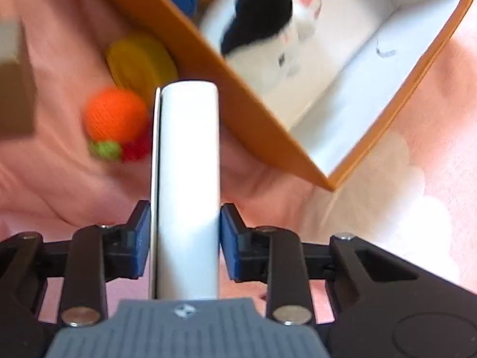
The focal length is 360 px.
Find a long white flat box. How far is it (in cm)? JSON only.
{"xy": [186, 168], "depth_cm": 13.8}
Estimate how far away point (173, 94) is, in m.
0.150
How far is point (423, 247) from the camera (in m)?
0.203
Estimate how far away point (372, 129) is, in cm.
19.4
